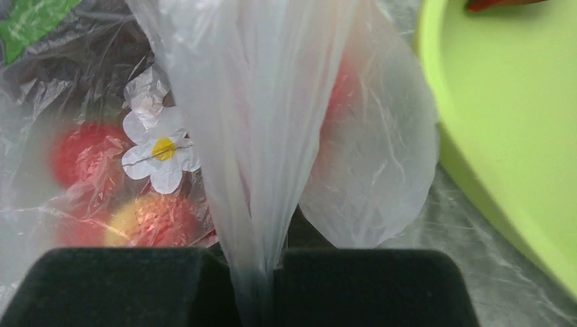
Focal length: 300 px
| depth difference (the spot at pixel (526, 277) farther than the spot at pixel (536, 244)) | 86 mm. |
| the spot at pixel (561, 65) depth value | 207 mm. |
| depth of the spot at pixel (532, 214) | 211 mm. |
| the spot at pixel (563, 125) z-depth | 209 mm. |
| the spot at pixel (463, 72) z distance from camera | 202 mm. |
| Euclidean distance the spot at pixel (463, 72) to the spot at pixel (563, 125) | 84 mm. |
